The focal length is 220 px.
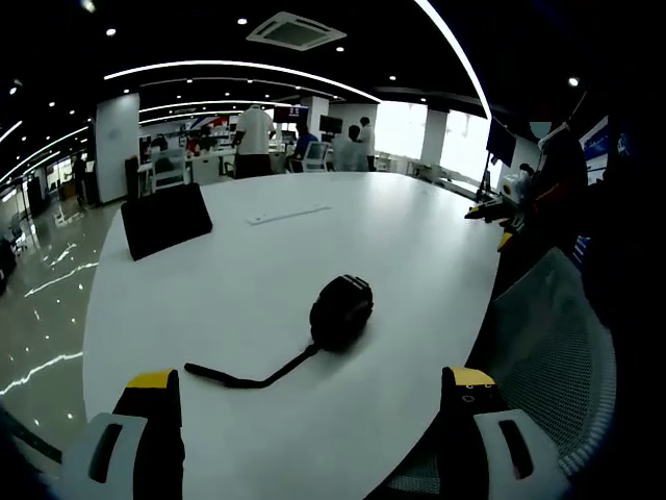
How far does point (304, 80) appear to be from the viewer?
4322mm

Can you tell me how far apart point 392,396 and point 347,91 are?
7.022 meters

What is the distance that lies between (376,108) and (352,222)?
6786 millimetres

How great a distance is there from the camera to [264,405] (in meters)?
0.198

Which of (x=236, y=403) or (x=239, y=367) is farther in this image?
(x=239, y=367)

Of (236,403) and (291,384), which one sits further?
(291,384)

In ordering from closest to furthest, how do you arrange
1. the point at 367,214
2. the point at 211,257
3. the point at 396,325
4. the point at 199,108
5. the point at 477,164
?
the point at 396,325 < the point at 211,257 < the point at 367,214 < the point at 477,164 < the point at 199,108

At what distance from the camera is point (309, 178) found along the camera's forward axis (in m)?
1.082

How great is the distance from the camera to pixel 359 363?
0.259 meters

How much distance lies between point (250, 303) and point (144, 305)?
19.6cm

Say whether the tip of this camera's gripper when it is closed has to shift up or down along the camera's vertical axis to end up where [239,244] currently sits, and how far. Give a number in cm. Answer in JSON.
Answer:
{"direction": "up", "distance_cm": 10.2}

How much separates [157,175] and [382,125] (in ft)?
19.474

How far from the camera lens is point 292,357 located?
25.7 centimetres

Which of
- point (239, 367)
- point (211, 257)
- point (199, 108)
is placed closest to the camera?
point (239, 367)

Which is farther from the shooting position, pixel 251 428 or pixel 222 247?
pixel 222 247

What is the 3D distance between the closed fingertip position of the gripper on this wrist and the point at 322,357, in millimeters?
158

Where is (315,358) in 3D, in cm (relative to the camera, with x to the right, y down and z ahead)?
(-1.0, 11.9, 26.0)

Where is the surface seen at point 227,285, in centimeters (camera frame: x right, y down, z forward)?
(-16.4, 3.8, 35.3)

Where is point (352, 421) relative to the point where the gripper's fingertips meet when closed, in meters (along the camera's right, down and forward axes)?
(0.027, 0.110, 0.077)

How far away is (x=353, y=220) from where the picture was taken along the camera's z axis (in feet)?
2.126

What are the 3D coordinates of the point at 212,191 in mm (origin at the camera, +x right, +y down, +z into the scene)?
(-465, -304, 814)

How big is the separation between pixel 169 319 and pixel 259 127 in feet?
9.190

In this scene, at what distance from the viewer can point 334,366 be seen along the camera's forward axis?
253 millimetres

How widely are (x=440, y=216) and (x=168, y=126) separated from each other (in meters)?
6.846

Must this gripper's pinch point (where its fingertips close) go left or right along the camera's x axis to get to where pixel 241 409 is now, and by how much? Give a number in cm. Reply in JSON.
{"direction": "left", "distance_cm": 9.1}

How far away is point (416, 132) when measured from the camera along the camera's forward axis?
4874 millimetres

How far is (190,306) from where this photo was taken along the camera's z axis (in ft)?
0.986
